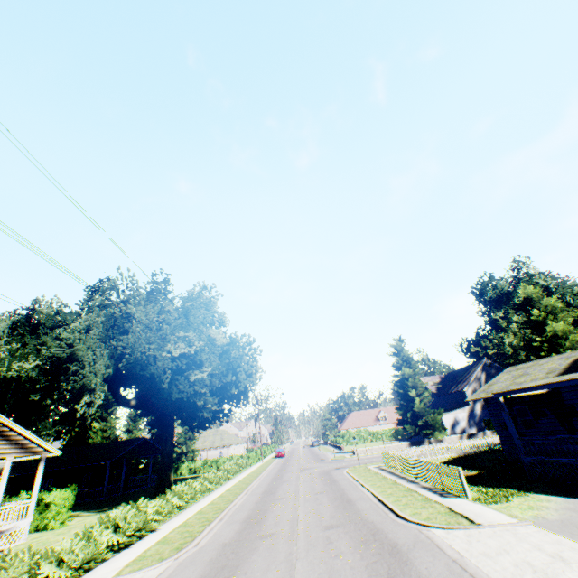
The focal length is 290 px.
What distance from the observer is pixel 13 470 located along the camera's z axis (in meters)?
27.0

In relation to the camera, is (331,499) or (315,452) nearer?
(331,499)

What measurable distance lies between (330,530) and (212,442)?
71.7m

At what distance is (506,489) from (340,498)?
8505mm

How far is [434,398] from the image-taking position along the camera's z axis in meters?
57.5

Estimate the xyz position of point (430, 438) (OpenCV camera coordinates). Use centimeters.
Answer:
(2121, 2243, 4338)

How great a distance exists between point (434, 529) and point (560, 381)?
9748 mm

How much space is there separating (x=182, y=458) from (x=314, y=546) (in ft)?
154

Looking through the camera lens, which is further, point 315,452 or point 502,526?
point 315,452

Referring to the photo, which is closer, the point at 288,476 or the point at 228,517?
the point at 228,517

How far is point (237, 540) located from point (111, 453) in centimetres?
2981

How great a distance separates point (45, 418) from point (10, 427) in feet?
95.8

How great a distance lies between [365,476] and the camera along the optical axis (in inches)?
890

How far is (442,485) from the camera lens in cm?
1579

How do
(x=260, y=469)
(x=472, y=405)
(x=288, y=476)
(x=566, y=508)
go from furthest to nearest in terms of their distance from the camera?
(x=472, y=405) → (x=260, y=469) → (x=288, y=476) → (x=566, y=508)

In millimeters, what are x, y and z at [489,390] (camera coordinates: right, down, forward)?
(15520, 7883, 22422)

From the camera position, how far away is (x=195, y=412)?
87.5ft

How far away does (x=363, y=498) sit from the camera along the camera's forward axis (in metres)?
16.4

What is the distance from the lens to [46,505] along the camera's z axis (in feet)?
67.1

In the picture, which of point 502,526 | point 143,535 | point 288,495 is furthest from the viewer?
point 288,495

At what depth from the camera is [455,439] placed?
4091 cm

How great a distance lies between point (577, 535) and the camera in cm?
853

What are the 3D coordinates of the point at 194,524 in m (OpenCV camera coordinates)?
(-4.99, 12.43, 15.27)
